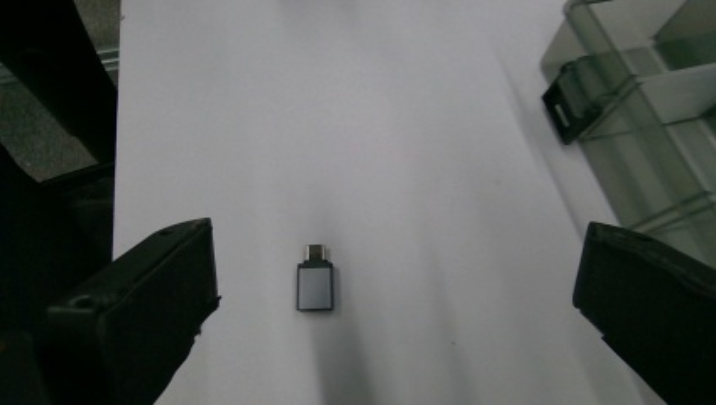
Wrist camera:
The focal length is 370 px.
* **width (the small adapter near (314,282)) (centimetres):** 1.4
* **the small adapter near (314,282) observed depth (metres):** 0.145
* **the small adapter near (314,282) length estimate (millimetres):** 26
